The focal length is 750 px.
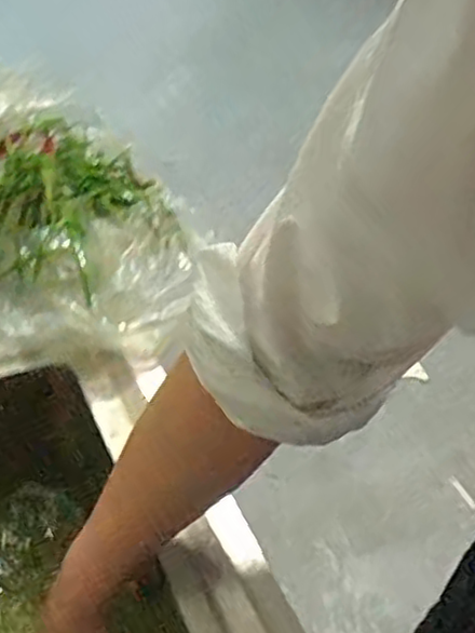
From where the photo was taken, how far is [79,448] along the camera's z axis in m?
0.675

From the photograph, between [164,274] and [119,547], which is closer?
[119,547]

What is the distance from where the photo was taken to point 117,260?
0.676 m

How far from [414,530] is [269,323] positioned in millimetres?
1430

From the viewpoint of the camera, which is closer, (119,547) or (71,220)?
(119,547)

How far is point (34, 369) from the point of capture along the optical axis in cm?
64.4

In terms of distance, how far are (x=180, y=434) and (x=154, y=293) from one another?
21.6 centimetres

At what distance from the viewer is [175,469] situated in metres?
0.482

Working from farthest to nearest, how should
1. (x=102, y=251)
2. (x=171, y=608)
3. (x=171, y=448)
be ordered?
1. (x=102, y=251)
2. (x=171, y=608)
3. (x=171, y=448)

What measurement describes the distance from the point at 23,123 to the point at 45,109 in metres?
0.046

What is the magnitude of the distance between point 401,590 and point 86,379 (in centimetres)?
120.9

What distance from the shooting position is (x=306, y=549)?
1.615m

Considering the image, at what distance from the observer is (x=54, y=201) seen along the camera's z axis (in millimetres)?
709

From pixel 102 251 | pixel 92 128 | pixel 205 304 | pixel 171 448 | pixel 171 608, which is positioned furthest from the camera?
pixel 92 128

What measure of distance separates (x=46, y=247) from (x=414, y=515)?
1.289m

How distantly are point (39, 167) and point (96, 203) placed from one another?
65 mm

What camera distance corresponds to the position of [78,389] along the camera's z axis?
66.5cm

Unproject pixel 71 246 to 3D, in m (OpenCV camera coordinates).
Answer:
(-0.149, -0.063, 0.675)

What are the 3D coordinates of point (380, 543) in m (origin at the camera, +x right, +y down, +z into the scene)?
(0.315, 0.502, 1.666)

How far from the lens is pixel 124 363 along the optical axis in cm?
64.6

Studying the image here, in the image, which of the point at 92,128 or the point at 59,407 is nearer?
the point at 59,407

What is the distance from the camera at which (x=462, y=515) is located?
1727mm

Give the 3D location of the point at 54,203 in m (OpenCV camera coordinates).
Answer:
(-0.172, -0.106, 0.707)
